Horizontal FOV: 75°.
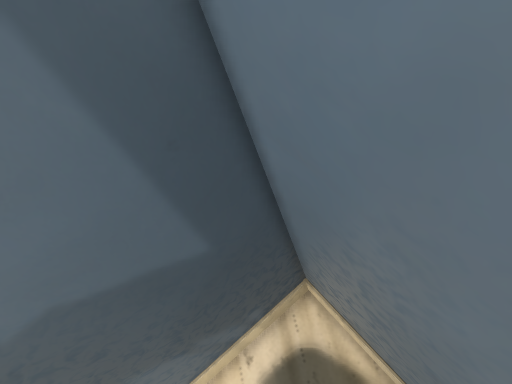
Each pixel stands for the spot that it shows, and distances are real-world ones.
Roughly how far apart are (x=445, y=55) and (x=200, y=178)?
370mm

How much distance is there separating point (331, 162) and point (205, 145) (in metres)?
0.190

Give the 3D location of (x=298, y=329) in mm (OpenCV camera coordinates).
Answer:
(129, 417, 1008)

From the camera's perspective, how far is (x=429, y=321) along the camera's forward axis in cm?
40.0

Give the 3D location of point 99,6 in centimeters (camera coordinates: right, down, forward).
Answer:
(-13.3, -15.8, 28.3)

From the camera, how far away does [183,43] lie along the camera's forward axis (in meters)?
0.347

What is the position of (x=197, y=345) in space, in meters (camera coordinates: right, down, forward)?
(-0.144, 0.377, 0.817)

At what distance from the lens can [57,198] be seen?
363 millimetres

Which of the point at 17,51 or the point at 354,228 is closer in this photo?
the point at 17,51

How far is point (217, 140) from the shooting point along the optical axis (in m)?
0.457

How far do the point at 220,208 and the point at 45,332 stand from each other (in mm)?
306

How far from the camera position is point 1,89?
0.904 ft

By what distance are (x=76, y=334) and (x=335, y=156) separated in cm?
48.0

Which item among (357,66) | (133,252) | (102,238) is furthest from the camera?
(133,252)

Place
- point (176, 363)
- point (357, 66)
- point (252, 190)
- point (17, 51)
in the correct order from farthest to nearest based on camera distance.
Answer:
point (176, 363)
point (252, 190)
point (17, 51)
point (357, 66)

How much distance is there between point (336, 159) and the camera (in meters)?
0.316

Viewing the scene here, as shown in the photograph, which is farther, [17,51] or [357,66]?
[17,51]

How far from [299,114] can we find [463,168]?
0.159 m

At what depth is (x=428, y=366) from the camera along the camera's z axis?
540 mm

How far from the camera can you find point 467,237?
231 mm

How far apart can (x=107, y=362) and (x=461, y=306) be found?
596 mm

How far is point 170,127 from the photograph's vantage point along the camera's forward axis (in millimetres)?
398

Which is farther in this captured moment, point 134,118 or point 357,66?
point 134,118
